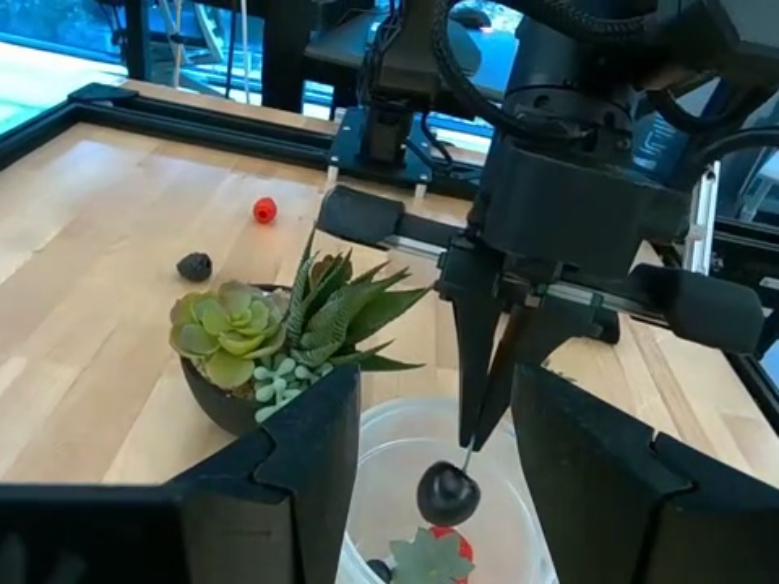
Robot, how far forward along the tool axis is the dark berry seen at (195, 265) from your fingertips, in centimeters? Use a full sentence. In the pointing direction, the distance still to close between the jaws and the dark berry seen at (195, 265) is 32.0 centimetres.
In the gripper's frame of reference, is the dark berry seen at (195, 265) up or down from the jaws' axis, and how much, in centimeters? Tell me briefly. It's 6.7 centimetres down in the gripper's frame.
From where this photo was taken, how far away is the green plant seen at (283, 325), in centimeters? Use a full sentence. From the viewpoint of this photo, the green plant seen at (283, 325) is 29.3 centimetres away.
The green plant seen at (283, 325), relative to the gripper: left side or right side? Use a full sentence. To center on the green plant seen at (283, 325), the arm must translate left.
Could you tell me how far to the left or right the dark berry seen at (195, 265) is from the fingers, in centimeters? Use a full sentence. Centering the tool tip on the dark berry seen at (195, 265) calls for a sideways translation of 16.5 centimetres left.
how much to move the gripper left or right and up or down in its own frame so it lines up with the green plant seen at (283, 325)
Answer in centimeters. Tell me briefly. Move the gripper 6.6 centimetres left and 5.9 centimetres down.
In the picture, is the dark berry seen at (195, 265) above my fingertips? Yes.
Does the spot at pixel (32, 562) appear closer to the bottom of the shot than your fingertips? Yes.
